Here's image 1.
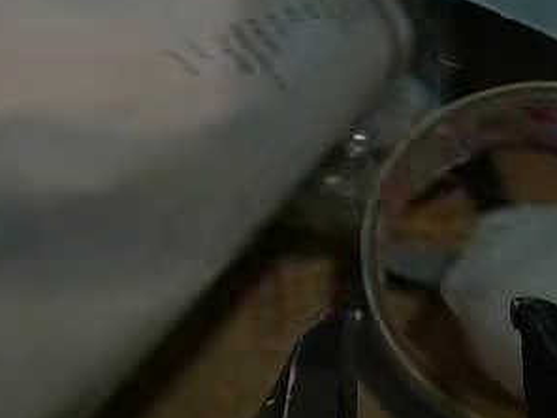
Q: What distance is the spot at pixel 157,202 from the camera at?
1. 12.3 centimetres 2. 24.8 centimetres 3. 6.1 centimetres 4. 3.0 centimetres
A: 1. 12.3 centimetres
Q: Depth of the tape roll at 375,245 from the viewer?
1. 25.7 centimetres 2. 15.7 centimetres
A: 2. 15.7 centimetres
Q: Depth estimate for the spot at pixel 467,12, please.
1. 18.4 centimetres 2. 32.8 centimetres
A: 1. 18.4 centimetres
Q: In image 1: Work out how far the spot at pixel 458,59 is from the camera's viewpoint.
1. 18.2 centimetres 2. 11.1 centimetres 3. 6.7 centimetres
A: 1. 18.2 centimetres
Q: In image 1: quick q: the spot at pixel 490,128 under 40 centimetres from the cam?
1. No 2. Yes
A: 2. Yes
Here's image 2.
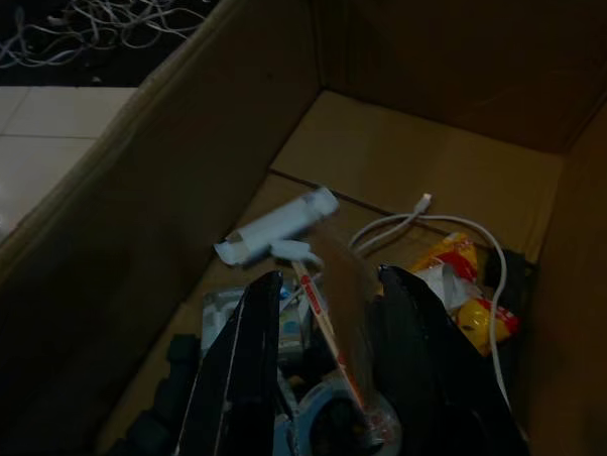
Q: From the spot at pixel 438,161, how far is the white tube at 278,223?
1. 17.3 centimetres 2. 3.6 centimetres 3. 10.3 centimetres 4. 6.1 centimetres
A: 1. 17.3 centimetres
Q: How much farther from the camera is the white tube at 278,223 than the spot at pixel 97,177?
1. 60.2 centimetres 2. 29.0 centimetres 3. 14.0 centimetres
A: 3. 14.0 centimetres
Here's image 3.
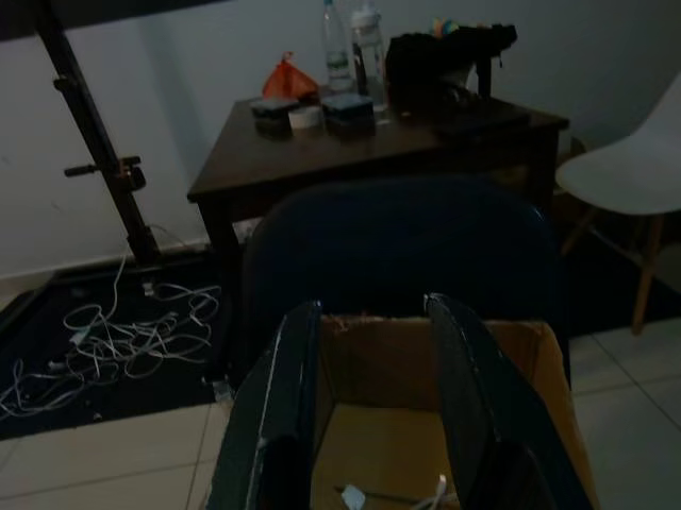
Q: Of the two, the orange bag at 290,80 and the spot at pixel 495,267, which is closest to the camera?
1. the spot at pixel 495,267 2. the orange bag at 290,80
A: 1. the spot at pixel 495,267
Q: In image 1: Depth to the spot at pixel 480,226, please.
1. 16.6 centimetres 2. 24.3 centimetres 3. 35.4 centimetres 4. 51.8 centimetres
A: 1. 16.6 centimetres
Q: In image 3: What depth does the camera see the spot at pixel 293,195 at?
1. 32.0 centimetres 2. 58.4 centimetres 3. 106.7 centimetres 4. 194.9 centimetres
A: 2. 58.4 centimetres
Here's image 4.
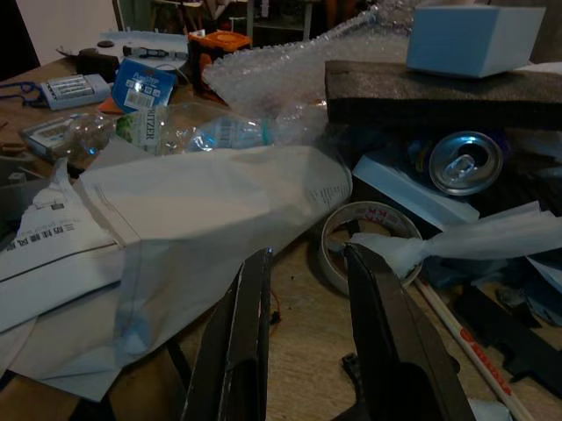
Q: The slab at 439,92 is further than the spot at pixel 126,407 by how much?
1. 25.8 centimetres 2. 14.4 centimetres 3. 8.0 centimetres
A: 3. 8.0 centimetres
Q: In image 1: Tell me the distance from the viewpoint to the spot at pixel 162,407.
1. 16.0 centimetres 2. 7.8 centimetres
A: 1. 16.0 centimetres
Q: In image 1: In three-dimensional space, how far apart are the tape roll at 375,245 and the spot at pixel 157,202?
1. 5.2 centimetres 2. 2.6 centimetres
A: 1. 5.2 centimetres
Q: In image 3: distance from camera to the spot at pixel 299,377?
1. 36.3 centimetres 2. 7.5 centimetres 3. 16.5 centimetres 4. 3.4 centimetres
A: 2. 7.5 centimetres
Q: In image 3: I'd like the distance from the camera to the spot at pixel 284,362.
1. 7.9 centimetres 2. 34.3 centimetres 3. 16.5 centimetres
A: 1. 7.9 centimetres
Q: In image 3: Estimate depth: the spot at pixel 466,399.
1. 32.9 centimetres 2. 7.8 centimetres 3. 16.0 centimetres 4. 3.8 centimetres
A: 2. 7.8 centimetres
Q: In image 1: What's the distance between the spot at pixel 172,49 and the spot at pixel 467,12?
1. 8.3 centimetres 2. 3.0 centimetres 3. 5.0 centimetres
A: 1. 8.3 centimetres
